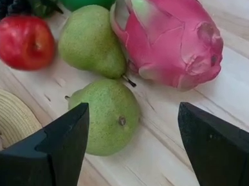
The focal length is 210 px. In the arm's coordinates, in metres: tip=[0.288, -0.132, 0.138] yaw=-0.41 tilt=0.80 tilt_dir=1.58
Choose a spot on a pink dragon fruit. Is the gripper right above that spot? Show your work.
Pink dragon fruit: at (171, 31)
Spot straight below the gripper: (175, 134)
Error right in the image ~ 0.017 m
Error up in the image ~ 0.077 m
Image right, in the arm's axes = (cos(yaw), sin(yaw)) = (cos(-0.41), sin(-0.41)) = (0.917, -0.399)
Image up, in the arm's axes = (-sin(yaw), cos(yaw)) = (0.399, 0.917)
Move = error right * image right + error up * image up = 0.017 * (0.917, -0.399) + 0.077 * (0.399, 0.917) = (0.046, 0.064) m
Goal = tip + move = (0.288, -0.132) + (0.046, 0.064) = (0.334, -0.068) m
Length of the move = sqrt(0.046**2 + 0.064**2) = 0.079 m
Lined up (within 0.02 m)? 0.079 >= 0.02, so no
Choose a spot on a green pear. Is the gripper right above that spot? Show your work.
Green pear: at (103, 115)
Spot straight below the gripper: (175, 134)
Error right in the image ~ -0.055 m
Error up in the image ~ 0.013 m
Image right, in the arm's axes = (cos(yaw), sin(yaw)) = (cos(-0.41), sin(-0.41)) = (0.917, -0.399)
Image up, in the arm's axes = (-sin(yaw), cos(yaw)) = (0.399, 0.917)
Move = error right * image right + error up * image up = -0.055 * (0.917, -0.399) + 0.013 * (0.399, 0.917) = (-0.045, 0.034) m
Goal = tip + move = (0.288, -0.132) + (-0.045, 0.034) = (0.243, -0.098) m
Length of the move = sqrt((-0.045)**2 + 0.034**2) = 0.056 m
Lined up (within 0.02 m)? 0.056 >= 0.02, so no
